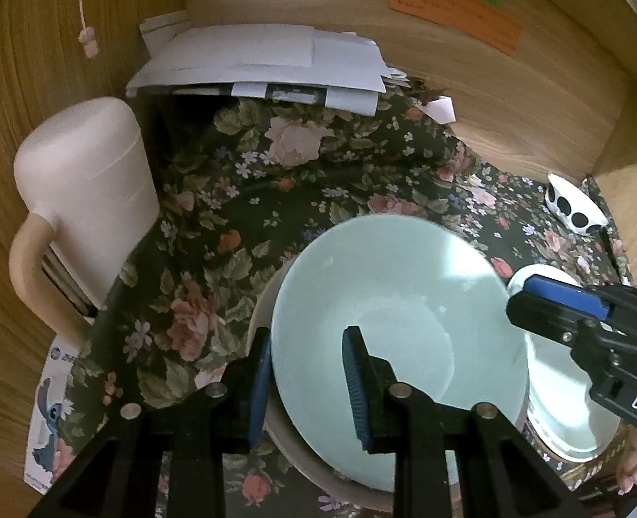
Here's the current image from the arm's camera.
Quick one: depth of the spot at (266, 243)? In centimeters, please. ~23.6 centimeters
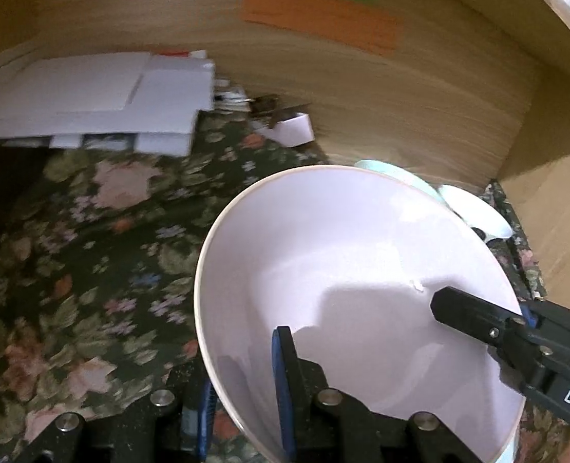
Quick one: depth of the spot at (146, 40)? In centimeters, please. ~30.1 centimeters
